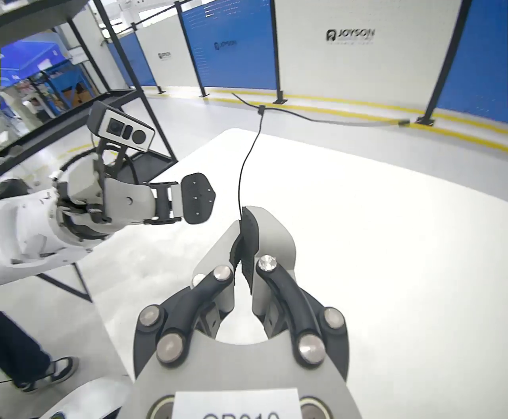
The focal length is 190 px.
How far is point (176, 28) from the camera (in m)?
2.412
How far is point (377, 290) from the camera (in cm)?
26.2
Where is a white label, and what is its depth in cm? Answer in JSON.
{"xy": [278, 403], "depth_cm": 4.5}
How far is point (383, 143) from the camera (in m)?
1.431
